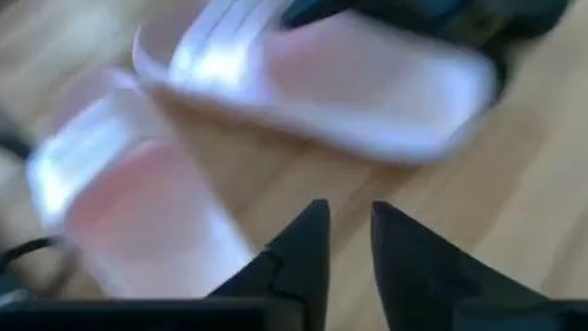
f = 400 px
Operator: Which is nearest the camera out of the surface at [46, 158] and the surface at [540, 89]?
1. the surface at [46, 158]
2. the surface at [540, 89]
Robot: 1.
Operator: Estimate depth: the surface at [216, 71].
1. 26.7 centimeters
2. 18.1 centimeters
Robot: 1.
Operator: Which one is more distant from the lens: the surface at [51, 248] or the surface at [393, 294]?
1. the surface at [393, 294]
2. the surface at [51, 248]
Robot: 2.
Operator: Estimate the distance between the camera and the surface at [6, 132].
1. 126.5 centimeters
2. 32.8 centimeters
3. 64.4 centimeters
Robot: 2.
